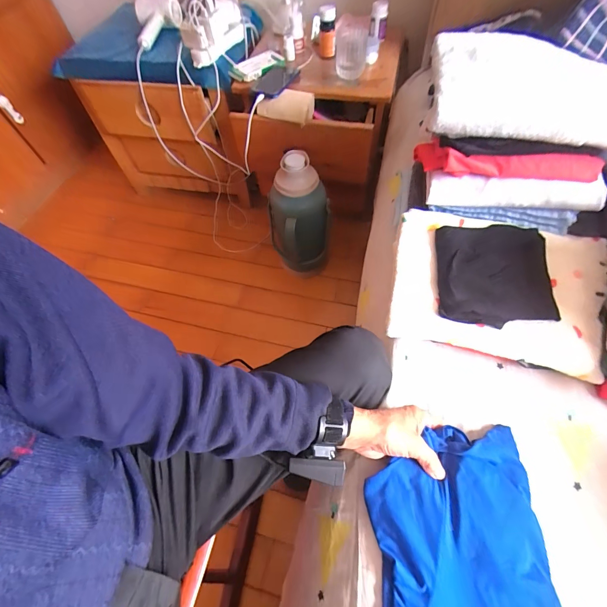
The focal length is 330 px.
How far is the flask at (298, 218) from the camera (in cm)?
94.4
